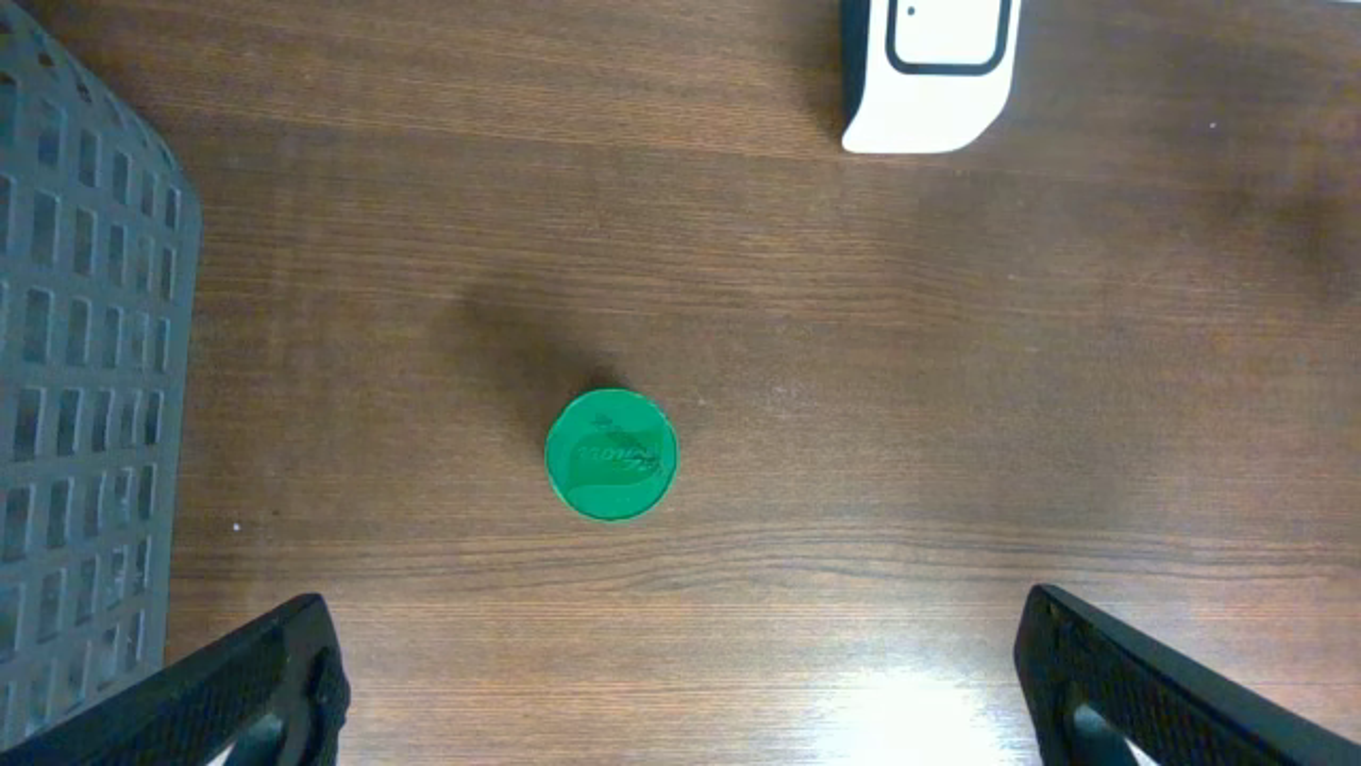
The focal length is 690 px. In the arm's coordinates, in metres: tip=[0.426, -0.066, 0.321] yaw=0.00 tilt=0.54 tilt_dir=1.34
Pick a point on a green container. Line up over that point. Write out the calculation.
Green container: pixel (611, 454)
Where the gripper would land: (610, 485)
Error right in the image ≈ 0.000 m
Error up in the image ≈ 0.015 m
Image right, in the arm's axes = (cos(yaw), sin(yaw)) = (cos(0.00), sin(0.00)) = (1.000, 0.000)
Image up, in the arm's axes = (-sin(yaw), cos(yaw)) = (0.000, 1.000)
Move = error right × image right + error up × image up = 0.000 × (1.000, 0.000) + 0.015 × (0.000, 1.000) = (0.000, 0.015) m
Goal = tip + move = (0.426, -0.066) + (0.000, 0.015) = (0.426, -0.051) m
Distance to move = √(0.000² + 0.015²) = 0.015 m
Lined up already (within 0.02 m)? 0.015 < 0.02, so yes
